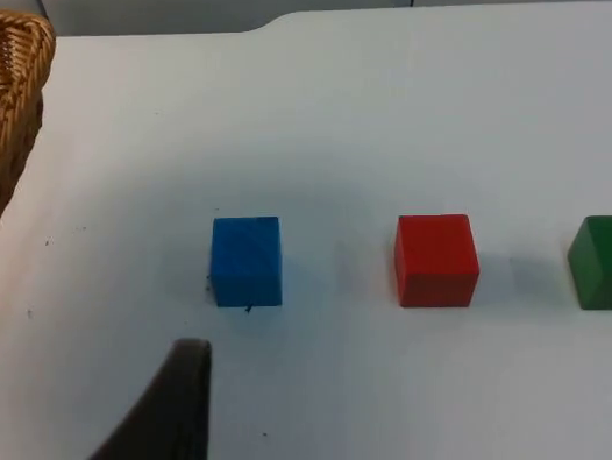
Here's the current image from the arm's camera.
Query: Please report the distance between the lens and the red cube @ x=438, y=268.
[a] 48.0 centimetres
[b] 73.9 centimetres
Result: a
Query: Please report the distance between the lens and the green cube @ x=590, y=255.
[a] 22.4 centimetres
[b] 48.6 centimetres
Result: b
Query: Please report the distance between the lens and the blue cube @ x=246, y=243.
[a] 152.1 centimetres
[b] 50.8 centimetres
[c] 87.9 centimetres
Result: b
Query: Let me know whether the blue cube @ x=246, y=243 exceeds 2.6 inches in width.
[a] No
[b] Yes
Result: a
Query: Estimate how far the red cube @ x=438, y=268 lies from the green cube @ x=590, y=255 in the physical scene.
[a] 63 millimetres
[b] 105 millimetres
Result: b
